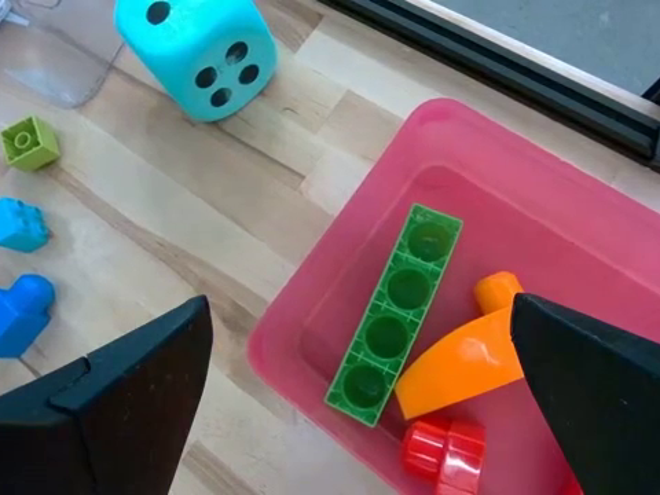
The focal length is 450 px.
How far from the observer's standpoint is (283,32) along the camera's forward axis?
35.6 cm

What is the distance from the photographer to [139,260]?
0.33m

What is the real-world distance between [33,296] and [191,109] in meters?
0.17

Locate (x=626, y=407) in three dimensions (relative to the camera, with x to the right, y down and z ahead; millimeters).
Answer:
(48, 26, 72)

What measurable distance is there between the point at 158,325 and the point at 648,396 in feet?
0.28

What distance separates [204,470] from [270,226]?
0.554 feet

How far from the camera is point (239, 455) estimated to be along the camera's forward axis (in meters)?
0.29

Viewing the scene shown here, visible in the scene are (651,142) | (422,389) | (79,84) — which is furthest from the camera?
(79,84)

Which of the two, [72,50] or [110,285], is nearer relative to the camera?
[110,285]

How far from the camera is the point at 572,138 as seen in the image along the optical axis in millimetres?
301

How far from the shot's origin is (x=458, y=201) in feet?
1.00

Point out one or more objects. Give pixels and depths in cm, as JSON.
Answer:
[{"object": "long green block", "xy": [395, 316], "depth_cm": 25.6}, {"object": "small red block", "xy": [443, 447], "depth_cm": 21.7}]

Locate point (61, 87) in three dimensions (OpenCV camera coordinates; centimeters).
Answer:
(-23.1, -13.7, 37.9)

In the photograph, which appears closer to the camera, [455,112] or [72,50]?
[455,112]

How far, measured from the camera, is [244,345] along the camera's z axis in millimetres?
306

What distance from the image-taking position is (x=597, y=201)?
0.27m

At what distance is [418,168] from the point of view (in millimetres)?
313

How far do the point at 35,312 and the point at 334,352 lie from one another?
216mm
